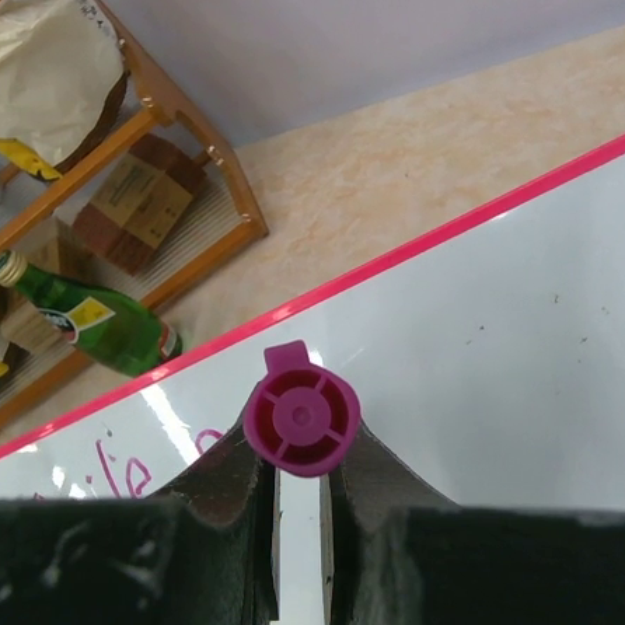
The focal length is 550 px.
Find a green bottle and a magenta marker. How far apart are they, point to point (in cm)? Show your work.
Green bottle: at (107, 324), depth: about 48.4 cm
Magenta marker: at (303, 415), depth: about 8.4 cm
Offset across the image: about 18.7 cm
Depth offset = 48.4 - 8.4 = 40.0 cm
Total distance = sqrt(offset across the image^2 + depth offset^2) = sqrt(18.7^2 + 40.0^2) = 44.2 cm
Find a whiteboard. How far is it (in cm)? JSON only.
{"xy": [559, 349], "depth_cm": 19.0}
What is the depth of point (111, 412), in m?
0.25
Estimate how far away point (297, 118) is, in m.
0.65
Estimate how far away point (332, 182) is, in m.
0.56
